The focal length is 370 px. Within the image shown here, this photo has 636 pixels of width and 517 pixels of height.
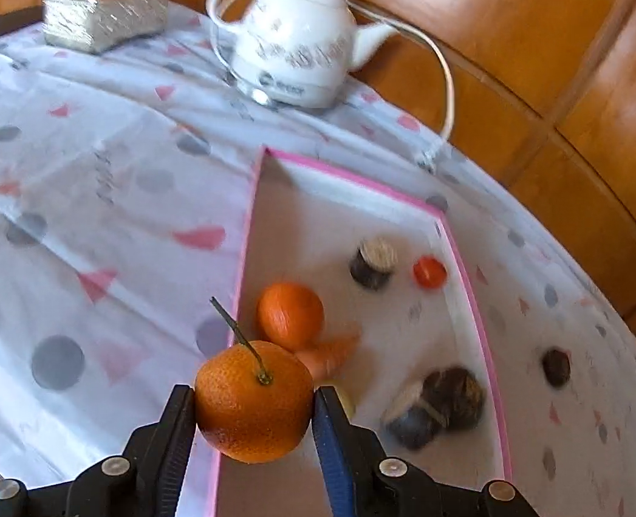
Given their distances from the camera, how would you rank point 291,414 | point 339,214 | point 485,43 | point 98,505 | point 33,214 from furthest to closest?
1. point 485,43
2. point 339,214
3. point 33,214
4. point 291,414
5. point 98,505

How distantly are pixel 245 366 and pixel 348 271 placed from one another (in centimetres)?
18.5

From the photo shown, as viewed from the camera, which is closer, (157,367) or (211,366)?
(211,366)

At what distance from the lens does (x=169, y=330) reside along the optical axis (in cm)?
19.4

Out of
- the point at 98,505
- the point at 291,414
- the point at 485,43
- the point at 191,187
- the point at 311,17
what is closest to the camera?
the point at 98,505

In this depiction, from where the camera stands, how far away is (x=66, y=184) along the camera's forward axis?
23.1 cm

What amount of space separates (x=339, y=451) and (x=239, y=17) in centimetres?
63.8

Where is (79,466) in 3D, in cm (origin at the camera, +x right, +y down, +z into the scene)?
(-11.4, 10.2, 13.4)

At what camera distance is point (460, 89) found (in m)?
0.49

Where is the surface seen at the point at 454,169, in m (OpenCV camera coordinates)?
(0.210, -0.137, 0.532)

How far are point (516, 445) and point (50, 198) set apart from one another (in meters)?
0.42

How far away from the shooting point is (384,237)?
33.4cm

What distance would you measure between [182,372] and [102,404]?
0.05m

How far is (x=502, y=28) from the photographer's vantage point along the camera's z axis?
413mm

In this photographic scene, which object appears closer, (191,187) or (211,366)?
(211,366)

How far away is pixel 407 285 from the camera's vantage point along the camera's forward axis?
0.999ft

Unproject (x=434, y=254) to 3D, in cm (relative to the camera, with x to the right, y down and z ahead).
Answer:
(11.2, -0.6, 34.8)

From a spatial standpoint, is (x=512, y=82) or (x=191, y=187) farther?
(x=512, y=82)

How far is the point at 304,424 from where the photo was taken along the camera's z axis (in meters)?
0.11

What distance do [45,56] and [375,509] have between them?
569 millimetres

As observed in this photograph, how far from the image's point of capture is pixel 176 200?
0.27m

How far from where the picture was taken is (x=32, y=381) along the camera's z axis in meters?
0.14

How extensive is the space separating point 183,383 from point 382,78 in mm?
521
